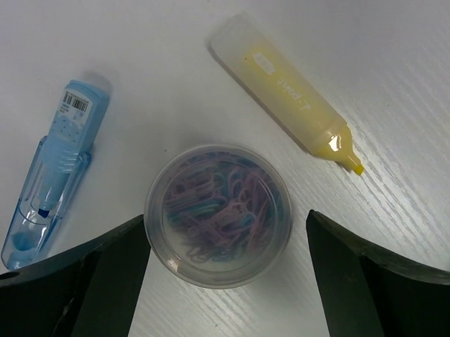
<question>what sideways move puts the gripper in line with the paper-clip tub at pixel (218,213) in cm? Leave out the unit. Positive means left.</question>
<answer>0.4</answer>
